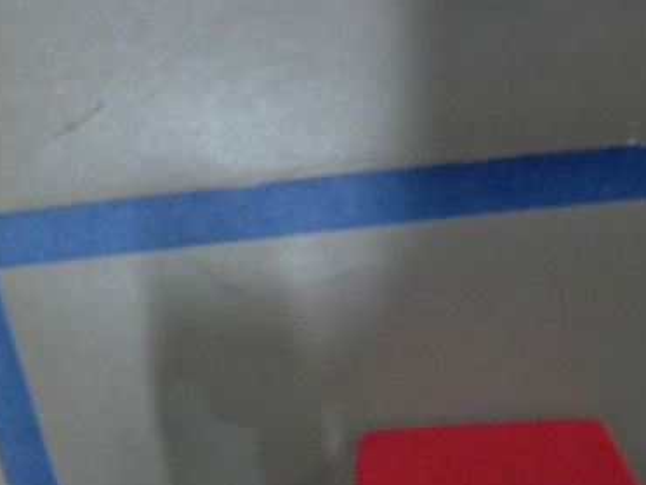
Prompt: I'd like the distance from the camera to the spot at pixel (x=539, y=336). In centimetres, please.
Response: 15.0

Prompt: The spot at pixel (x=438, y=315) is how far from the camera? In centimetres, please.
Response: 15.0

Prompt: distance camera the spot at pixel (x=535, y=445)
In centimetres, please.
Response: 14.6

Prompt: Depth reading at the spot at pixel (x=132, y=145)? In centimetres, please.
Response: 14.4

